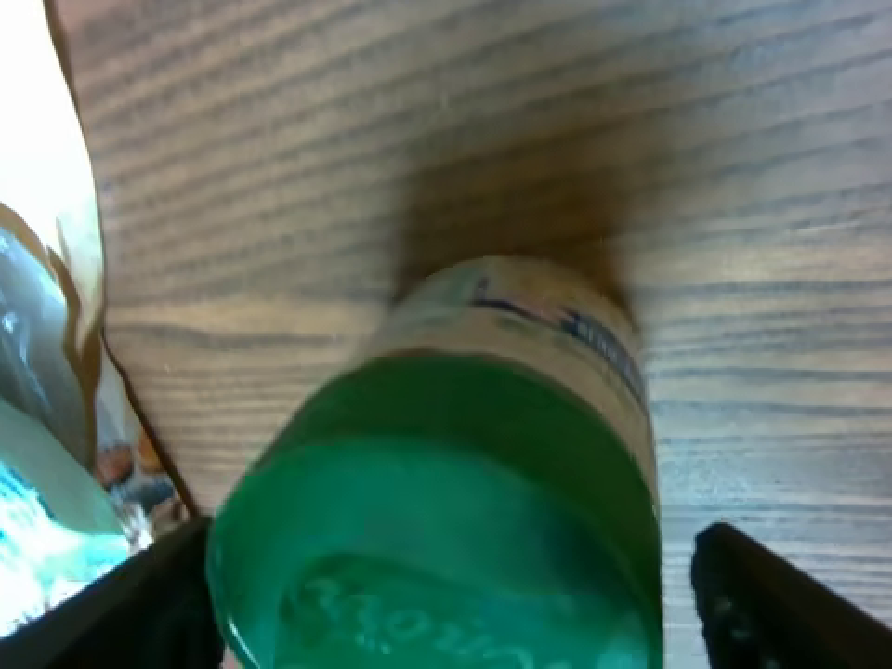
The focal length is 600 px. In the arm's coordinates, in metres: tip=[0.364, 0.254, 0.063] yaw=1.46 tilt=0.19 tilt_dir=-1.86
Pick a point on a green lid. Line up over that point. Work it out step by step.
Green lid: at (435, 539)
Spot straight below the gripper: (527, 365)
Gap right in the image ≈ 0.000 m
Gap up in the image ≈ 0.022 m, after correcting for the viewing angle (in raw pixels, the point is below the landing spot)
Image right, in the arm's axes = (cos(yaw), sin(yaw)) = (cos(1.46), sin(1.46)) = (0.111, 0.994)
Image up, in the arm's axes = (-sin(yaw), cos(yaw)) = (-0.994, 0.111)
Move = gap right * image right + gap up * image up = 0.000 * (0.111, 0.994) + 0.022 * (-0.994, 0.111) = (-0.022, 0.002) m
Goal = tip + move = (0.364, 0.254) + (-0.022, 0.002) = (0.342, 0.256) m
Distance to move = sqrt((-0.022)^2 + 0.002^2) = 0.022 m
Already lined up (within 0.02 m)? 0.022 >= 0.02, so no
